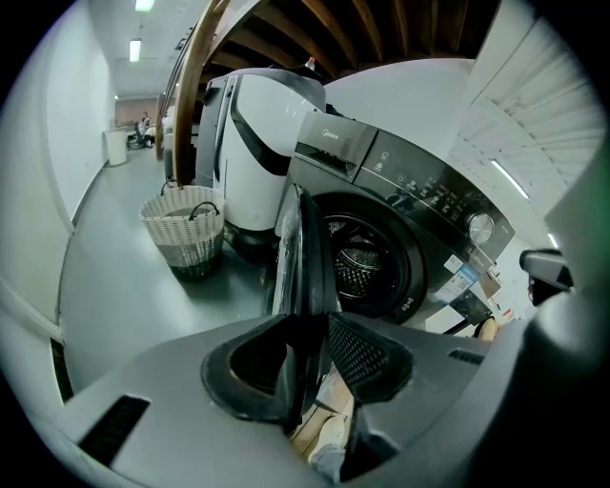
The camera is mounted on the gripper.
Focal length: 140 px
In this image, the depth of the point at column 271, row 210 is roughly 0.763 m.
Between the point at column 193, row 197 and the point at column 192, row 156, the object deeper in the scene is the point at column 192, row 156.
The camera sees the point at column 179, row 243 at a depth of 0.504 m.
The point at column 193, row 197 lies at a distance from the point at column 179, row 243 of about 0.359 m.
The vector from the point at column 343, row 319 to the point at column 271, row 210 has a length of 0.749 m.
